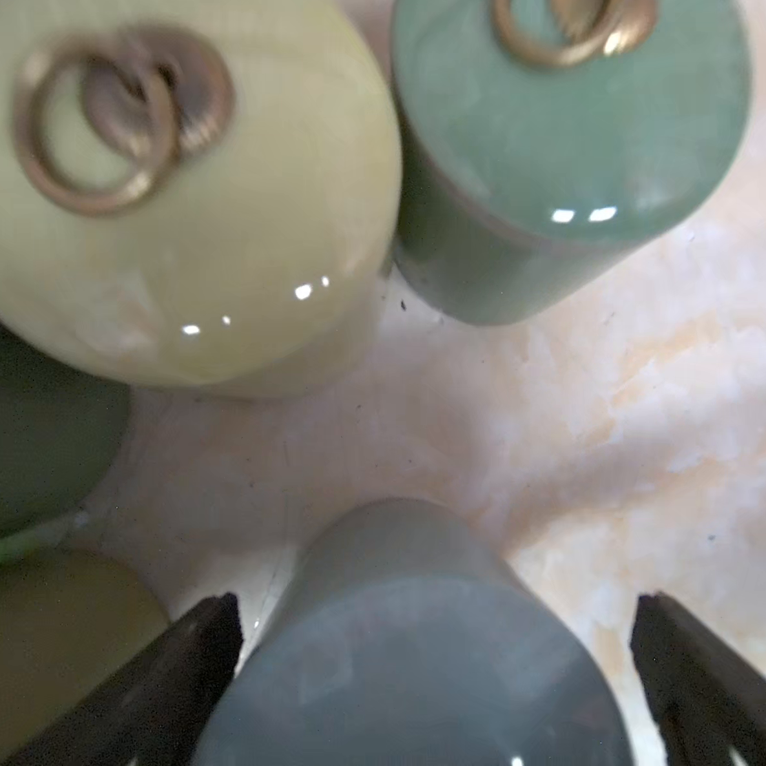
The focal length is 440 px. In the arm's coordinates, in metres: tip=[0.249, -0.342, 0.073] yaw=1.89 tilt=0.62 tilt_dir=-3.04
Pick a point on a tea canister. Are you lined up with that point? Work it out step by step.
Tea canister: pixel (410, 661)
Spot straight below the gripper: (430, 619)
Gap right in the picture ≈ -0.007 m
Gap up in the picture ≈ 0.003 m
Picture right, in the arm's axes = (cos(yaw), sin(yaw)) = (cos(1.89), sin(1.89)) = (-0.314, 0.949)
Picture up, in the arm's axes = (-sin(yaw), cos(yaw)) = (-0.949, -0.314)
Move = gap right × picture right + gap up × picture up = -0.007 × (-0.314, 0.949) + 0.003 × (-0.949, -0.314) = (-0.001, -0.008) m
Goal = tip + move = (0.249, -0.342) + (-0.001, -0.008) = (0.248, -0.350) m
Length of the move = √((-0.001)² + (-0.008)²) = 0.008 m
Lined up (within 0.02 m)? 0.008 < 0.02, so yes
